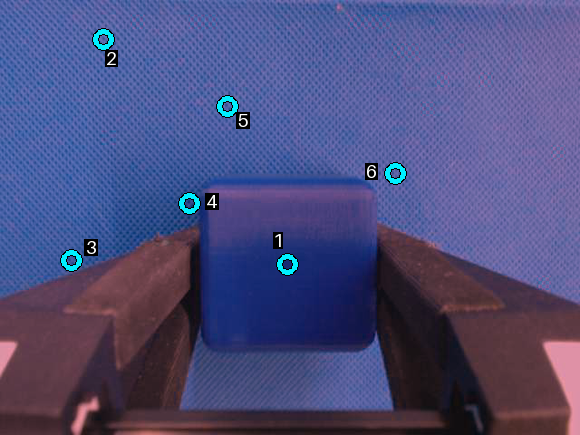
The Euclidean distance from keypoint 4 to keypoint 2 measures 4 cm.
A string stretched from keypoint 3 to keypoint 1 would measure 6 cm.
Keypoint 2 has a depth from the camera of 14 cm.
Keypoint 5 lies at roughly 14 cm from the camera.
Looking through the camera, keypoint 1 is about 13 cm away.
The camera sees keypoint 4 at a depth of 14 cm.
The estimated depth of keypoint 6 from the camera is 14 cm.
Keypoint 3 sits 15 cm from the camera.
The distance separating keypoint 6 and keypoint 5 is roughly 4 cm.
